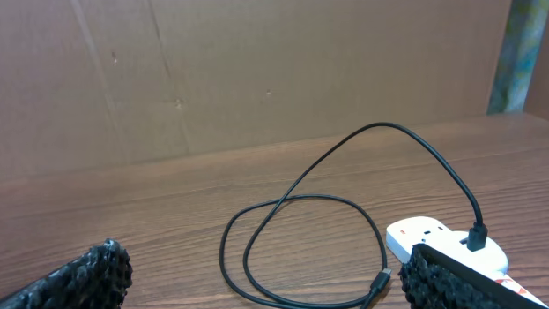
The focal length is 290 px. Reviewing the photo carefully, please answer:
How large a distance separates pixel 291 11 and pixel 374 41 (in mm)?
173

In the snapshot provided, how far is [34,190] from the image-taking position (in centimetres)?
58.5

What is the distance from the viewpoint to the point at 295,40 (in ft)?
1.819

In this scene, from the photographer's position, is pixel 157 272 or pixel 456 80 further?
pixel 456 80

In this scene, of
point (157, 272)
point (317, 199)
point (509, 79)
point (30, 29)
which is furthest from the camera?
point (509, 79)

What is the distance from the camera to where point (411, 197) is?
1.334 feet

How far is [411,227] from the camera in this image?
12.59 inches

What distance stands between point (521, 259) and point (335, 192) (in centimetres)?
22.2

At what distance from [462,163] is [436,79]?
218mm

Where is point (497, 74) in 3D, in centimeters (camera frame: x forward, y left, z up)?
(60.3, -47.0, 16.8)

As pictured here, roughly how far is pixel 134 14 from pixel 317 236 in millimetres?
509

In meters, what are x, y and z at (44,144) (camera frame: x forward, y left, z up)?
(0.619, 0.509, 0.023)

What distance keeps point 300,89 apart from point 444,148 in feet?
0.964

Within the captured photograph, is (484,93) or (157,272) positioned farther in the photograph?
(484,93)

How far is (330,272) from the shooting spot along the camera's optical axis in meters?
0.311

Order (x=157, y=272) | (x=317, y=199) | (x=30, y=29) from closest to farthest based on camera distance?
(x=157, y=272)
(x=317, y=199)
(x=30, y=29)

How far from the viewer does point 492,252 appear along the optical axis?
0.238 metres

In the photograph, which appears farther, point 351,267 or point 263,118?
point 263,118

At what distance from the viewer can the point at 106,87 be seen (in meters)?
0.576

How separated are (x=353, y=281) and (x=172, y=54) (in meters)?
0.505

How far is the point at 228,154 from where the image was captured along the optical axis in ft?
2.015

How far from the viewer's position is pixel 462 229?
0.342 metres

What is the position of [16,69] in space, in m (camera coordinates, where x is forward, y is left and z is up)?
(0.554, 0.513, 0.169)
